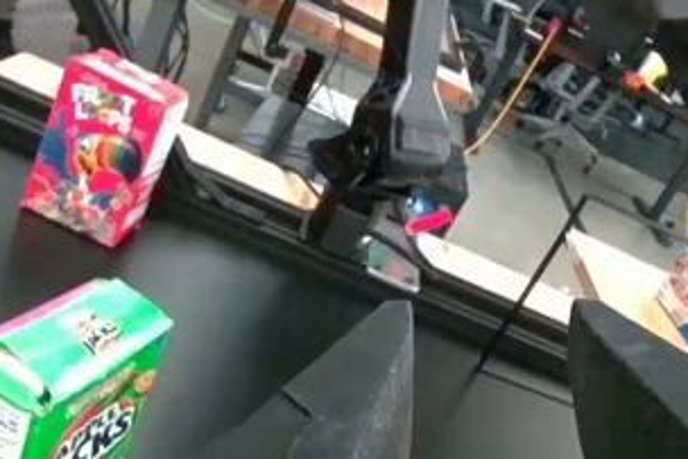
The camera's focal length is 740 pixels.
<question>Suppose the red box at (116,114) gets nudged to the right in the picture; would it end up more centred?</question>
<answer>Yes</answer>
<question>Is it true that the green cereal box at (50,376) is anywhere but the left half of the image?</question>
<answer>No</answer>
<question>A vertical line starts at the photo's centre and slides sideways. To cross the green cereal box at (50,376) before reaching a side edge, which way should it slide, left or right?</question>
<answer>Left</answer>
